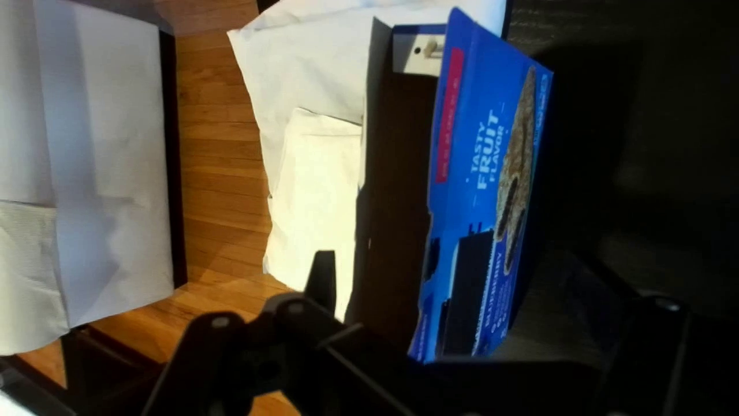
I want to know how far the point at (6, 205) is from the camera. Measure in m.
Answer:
It's roughly 1.16 meters from the lens.
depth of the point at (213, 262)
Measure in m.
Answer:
Roughly 1.69 meters from the viewpoint.
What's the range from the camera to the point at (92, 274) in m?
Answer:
About 1.44 meters.
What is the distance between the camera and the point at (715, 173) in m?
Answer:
0.25 meters, roughly.
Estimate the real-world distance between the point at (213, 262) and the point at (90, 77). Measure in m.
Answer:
Roughly 0.76 meters.
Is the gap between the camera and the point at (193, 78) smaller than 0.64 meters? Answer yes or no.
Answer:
No.
